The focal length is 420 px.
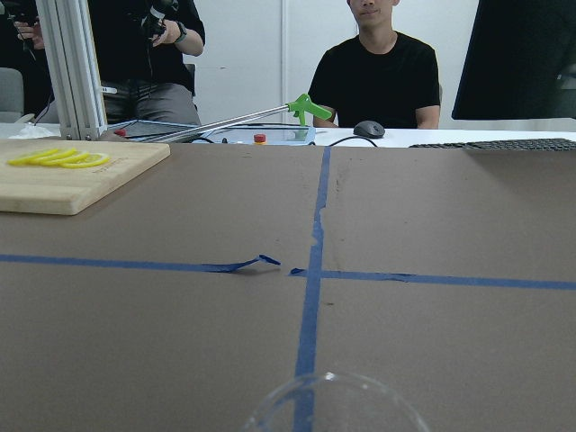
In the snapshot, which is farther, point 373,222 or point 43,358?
point 373,222

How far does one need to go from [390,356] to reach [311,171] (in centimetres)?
34.6

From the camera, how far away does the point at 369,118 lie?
5.336 ft

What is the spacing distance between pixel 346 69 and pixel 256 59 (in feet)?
3.312

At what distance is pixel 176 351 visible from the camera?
23.0cm

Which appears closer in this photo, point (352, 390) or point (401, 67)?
point (352, 390)

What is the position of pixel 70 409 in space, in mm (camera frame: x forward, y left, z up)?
(194, 102, -91)

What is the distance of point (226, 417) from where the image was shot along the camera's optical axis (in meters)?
0.190

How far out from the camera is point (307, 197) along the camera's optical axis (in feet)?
1.494

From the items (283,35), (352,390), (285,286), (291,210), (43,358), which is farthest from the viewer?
(283,35)

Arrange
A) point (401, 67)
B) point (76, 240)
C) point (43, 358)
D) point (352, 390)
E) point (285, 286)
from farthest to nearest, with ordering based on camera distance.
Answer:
point (401, 67)
point (76, 240)
point (285, 286)
point (43, 358)
point (352, 390)

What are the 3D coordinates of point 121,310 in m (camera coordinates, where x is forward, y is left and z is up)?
(0.264, 0.107, -0.061)

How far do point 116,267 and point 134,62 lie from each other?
4.987 feet

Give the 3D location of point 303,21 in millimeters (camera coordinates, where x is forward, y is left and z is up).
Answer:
(2357, -83, 1096)

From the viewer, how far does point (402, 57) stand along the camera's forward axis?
5.135 ft

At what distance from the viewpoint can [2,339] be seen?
0.239 m

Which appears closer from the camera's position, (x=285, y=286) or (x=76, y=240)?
(x=285, y=286)

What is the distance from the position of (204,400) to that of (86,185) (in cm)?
31.7

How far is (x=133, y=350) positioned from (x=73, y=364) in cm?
3.1

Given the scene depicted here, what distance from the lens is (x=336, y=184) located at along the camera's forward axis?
1.621 ft

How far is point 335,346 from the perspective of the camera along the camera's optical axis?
234mm

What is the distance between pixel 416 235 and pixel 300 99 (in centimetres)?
90.6

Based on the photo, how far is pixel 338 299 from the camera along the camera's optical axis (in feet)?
0.908
